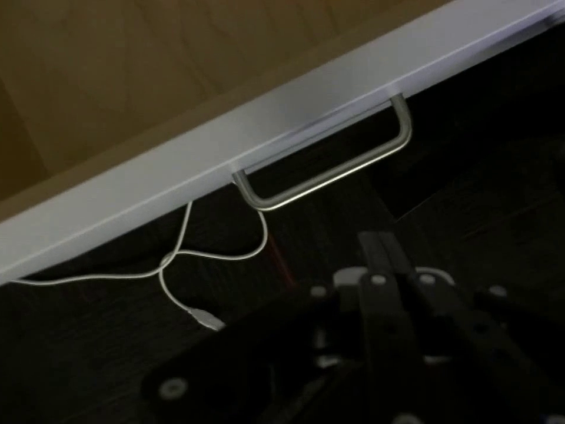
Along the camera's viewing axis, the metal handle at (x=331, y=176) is 25.4 cm out.
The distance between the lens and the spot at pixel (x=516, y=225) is 97.4 cm.
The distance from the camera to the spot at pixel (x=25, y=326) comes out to 108.5 cm.
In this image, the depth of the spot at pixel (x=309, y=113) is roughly 17.8 cm.
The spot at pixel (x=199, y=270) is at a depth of 102.2 cm.
